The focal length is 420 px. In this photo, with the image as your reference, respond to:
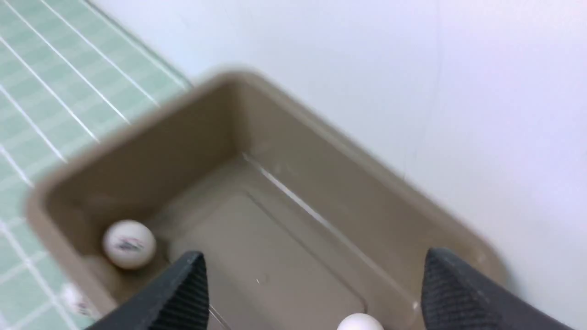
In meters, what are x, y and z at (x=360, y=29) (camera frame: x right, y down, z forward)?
(0.039, -0.095, 0.278)

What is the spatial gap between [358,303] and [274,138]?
17.0 cm

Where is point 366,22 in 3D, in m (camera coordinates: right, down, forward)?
(0.041, -0.097, 0.271)

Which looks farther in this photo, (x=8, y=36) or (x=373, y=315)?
(x=8, y=36)

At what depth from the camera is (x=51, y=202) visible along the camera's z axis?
318mm

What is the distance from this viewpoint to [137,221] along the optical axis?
39.5cm

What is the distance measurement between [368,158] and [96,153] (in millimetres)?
218

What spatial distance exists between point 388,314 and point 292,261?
96 millimetres

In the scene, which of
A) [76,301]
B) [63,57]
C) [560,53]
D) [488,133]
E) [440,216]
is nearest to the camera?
[560,53]

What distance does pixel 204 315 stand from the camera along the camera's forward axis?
11.3 centimetres

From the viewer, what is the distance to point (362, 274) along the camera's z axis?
0.38m

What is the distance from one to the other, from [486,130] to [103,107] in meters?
0.42

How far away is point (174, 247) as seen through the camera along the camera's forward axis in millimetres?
387

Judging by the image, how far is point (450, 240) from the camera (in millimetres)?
315

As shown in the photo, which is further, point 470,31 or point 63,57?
point 63,57

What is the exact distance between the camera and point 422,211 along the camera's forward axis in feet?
1.05

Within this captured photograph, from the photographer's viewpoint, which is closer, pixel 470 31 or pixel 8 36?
pixel 470 31

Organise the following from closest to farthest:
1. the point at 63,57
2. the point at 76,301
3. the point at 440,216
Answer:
1. the point at 440,216
2. the point at 76,301
3. the point at 63,57

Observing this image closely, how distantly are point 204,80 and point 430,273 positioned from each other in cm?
31.8

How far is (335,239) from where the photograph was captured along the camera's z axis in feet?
1.31

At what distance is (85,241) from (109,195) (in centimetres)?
4.3

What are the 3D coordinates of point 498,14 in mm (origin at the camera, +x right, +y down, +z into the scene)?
(98, -79, 208)

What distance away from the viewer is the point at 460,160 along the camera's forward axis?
11.24 inches
